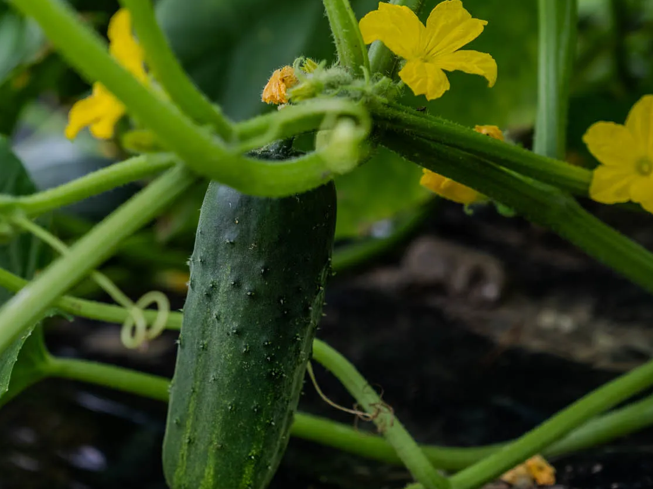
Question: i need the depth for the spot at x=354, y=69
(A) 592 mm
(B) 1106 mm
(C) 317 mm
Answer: (C)

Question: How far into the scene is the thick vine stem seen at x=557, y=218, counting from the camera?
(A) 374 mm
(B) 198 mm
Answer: (A)

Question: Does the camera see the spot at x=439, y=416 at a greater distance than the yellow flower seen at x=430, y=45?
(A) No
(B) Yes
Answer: (B)

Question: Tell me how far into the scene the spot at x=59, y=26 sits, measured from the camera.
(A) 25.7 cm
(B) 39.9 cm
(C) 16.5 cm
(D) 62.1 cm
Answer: (A)

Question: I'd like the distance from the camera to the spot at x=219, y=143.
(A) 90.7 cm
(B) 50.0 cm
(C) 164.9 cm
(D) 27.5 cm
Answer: (D)

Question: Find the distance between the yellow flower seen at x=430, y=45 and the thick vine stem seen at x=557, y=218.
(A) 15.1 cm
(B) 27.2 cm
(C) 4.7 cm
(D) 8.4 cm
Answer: (D)

